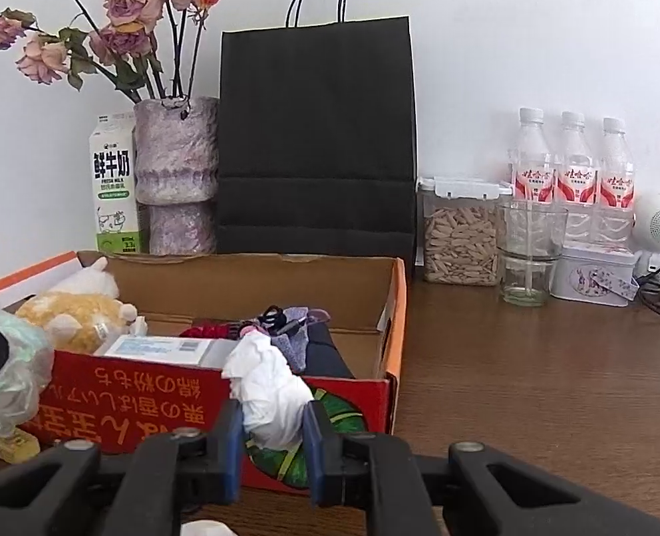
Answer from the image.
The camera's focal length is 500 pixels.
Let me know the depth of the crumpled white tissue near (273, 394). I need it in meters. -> about 0.125 m
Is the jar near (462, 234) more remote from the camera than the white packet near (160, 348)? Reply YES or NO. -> YES
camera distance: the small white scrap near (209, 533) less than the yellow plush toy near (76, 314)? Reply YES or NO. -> YES
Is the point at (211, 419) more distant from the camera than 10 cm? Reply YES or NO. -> YES
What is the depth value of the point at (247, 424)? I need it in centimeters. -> about 11.9 cm
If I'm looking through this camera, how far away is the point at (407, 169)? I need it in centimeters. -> about 56.4 cm
